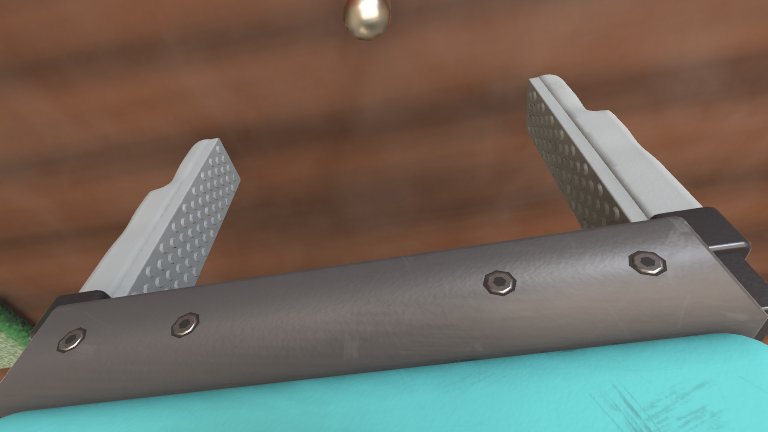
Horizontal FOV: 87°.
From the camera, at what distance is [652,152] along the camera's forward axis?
18.4 centimetres

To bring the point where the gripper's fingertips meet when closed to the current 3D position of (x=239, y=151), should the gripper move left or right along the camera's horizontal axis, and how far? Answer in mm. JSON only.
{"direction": "left", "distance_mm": 60}

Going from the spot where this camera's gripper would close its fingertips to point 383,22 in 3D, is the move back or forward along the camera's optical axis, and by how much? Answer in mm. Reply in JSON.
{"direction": "back", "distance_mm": 53}

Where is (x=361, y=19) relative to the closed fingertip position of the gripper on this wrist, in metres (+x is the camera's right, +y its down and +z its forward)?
(-0.001, -0.015, -0.055)

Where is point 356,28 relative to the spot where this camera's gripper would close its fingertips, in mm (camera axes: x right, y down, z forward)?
(-2, -14, -53)

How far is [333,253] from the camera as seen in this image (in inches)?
8.83

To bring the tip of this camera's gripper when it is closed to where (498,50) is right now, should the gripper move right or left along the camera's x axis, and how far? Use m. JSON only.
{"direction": "right", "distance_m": 0.048}

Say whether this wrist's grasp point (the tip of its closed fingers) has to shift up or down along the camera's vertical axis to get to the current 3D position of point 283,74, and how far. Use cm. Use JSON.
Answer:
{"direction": "up", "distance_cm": 2.5}

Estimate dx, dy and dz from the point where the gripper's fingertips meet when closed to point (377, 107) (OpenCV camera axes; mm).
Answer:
(2, -14, 18)

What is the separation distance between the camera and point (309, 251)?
0.223 metres

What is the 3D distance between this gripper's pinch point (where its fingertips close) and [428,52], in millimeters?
38

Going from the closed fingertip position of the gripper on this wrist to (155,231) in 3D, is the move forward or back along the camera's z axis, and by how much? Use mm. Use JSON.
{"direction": "back", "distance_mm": 38}

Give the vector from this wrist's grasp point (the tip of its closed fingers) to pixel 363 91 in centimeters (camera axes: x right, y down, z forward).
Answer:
(-0.4, -2.0, 1.4)

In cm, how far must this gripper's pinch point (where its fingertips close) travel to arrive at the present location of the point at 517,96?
6.4

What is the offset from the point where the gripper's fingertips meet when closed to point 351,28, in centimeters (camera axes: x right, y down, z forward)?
(-0.4, -1.5, -5.2)

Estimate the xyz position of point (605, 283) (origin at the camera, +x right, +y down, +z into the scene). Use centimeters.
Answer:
(3.1, 0.9, 5.7)

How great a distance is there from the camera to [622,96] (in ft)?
0.544
